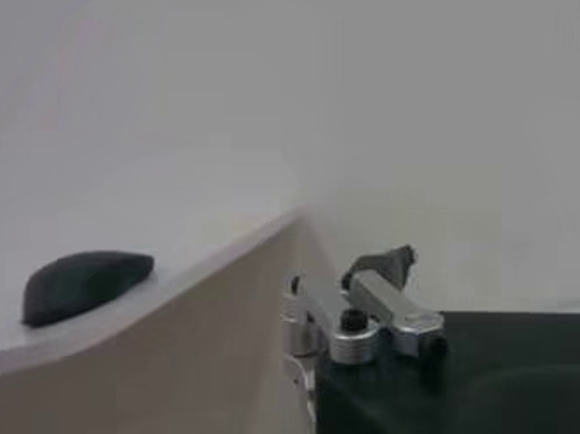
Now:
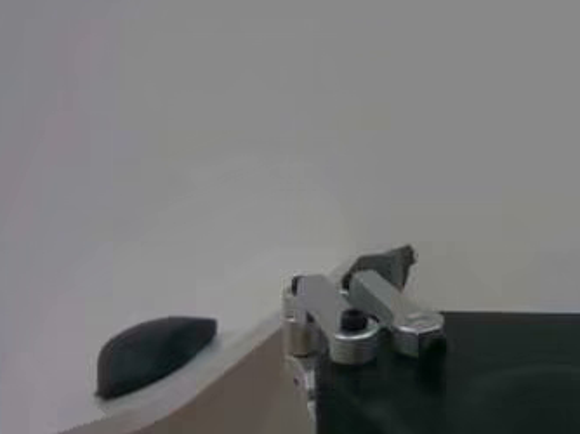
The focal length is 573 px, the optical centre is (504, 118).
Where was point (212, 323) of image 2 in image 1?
[149, 260]
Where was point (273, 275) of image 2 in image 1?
[222, 215]
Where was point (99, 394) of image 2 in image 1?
[26, 323]
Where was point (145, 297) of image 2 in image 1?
[90, 227]
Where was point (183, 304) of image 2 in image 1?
[129, 237]
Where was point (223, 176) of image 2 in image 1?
[175, 113]
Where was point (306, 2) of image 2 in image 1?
out of view
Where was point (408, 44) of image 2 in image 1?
out of view
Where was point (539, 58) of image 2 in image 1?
[503, 23]
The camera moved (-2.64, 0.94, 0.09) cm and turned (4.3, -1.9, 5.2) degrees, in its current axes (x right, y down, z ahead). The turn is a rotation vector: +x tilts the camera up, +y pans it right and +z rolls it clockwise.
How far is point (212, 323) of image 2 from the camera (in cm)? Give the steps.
Match in image 1: (149, 260)
Lens distortion: small
Without the rotation = (149, 260) rotated by (-4.3, 1.9, -5.2) degrees = (183, 334)
Parallax in x = 183 - 212 = -29 px
Pixels from centre = 183 - 504 = -321 px
Depth = (focal length * move right - pixels from centre * move ahead) / parallax = (573 * (-2.64) - (-321) * 0.09) / (-29) = (-1512.72 - (-28.89)) / (-29) = -1483.83 / (-29) = 51.2 cm
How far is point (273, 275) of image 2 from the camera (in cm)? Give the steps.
Match in image 1: (222, 215)
Lens distortion: small
Without the rotation = (222, 215) rotated by (-4.3, 1.9, -5.2) degrees = (252, 283)
Parallax in x = 252 - 273 = -21 px
Pixels from centre = 252 - 504 = -252 px
Depth = (focal length * move right - pixels from centre * move ahead) / parallax = (573 * (-2.64) - (-252) * 0.09) / (-21) = (-1512.72 - (-22.68)) / (-21) = -1490.04 / (-21) = 71.0 cm
